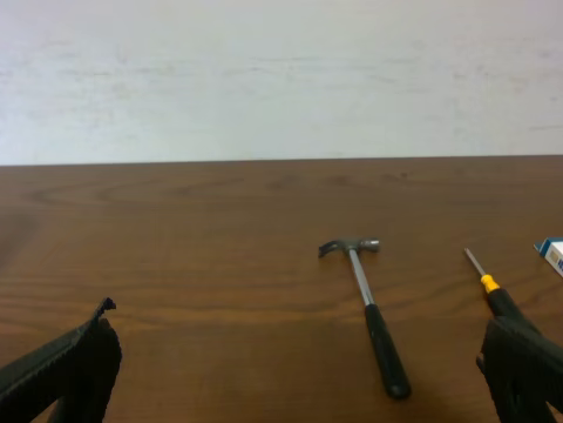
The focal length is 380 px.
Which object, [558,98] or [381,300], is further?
[558,98]

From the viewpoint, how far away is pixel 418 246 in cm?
41.1

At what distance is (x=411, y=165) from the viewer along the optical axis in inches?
23.30

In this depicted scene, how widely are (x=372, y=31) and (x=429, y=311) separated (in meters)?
0.39

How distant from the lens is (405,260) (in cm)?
39.1

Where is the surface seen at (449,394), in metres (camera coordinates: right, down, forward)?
(0.118, 0.128, 0.261)

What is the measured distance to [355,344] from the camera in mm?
300

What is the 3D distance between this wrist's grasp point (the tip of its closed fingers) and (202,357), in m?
0.23

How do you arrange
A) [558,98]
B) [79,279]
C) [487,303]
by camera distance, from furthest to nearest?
[558,98] → [79,279] → [487,303]

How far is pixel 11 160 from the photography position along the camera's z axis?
0.61 m

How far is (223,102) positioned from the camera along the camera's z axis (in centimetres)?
56.6

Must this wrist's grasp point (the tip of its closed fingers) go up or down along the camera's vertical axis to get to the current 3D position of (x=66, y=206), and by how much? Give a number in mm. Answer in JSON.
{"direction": "up", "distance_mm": 41}

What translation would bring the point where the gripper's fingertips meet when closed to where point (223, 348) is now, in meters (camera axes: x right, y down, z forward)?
(-0.049, 0.074, 0.208)

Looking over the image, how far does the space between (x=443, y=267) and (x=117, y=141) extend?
499 millimetres

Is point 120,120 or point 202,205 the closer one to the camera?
point 202,205

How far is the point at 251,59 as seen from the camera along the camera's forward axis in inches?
21.02

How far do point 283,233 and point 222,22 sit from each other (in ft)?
0.97

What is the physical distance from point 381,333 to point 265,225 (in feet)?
0.66

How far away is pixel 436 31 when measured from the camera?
516mm

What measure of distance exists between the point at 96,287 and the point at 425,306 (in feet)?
1.00

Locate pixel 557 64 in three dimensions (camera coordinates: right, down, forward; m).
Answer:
(0.408, -0.217, 0.539)

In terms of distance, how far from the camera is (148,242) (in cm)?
42.7

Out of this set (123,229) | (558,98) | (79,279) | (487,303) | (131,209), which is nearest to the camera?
(487,303)

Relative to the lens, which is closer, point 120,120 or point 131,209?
point 131,209

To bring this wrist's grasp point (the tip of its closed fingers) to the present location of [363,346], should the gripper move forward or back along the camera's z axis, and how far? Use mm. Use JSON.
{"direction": "forward", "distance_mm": 204}

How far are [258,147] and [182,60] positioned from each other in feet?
0.54

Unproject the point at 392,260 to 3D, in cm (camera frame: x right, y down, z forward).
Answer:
(11.6, 5.1, 39.2)
